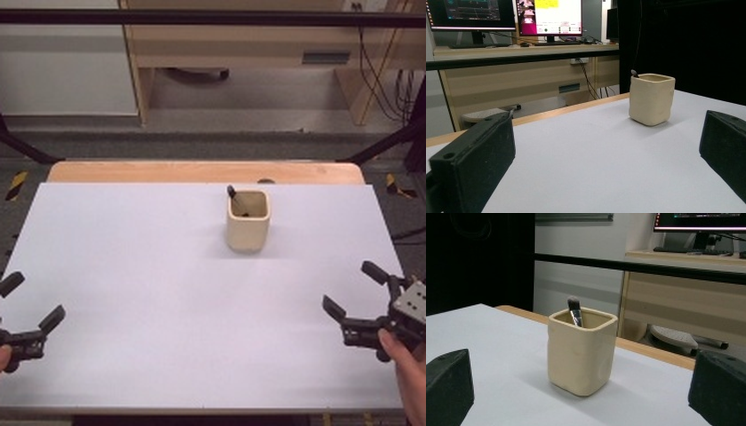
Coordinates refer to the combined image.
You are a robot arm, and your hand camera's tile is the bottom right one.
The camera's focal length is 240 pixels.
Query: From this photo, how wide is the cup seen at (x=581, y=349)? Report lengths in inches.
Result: 3.7 inches
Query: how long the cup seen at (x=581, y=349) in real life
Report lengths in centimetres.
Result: 13.4 centimetres
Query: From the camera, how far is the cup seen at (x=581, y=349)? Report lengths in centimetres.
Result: 29.9 centimetres
